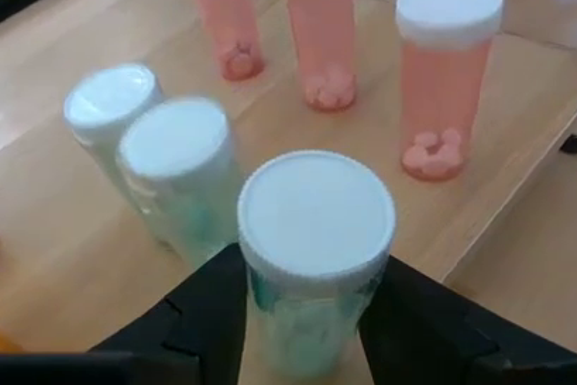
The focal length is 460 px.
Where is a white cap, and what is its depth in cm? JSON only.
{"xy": [315, 200], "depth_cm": 7.5}
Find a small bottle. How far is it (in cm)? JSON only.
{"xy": [449, 3], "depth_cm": 11.8}
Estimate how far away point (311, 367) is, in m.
0.116
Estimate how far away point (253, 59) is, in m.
0.216
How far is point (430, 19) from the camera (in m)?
0.116
